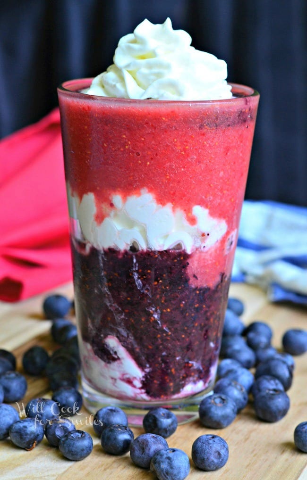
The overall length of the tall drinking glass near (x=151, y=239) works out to 5.4 in.
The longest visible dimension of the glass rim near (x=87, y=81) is 3.6 in.
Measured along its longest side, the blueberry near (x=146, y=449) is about 0.6 in.
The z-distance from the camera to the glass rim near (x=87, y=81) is 16.6 in.
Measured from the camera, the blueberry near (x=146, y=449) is 14.7 in away.
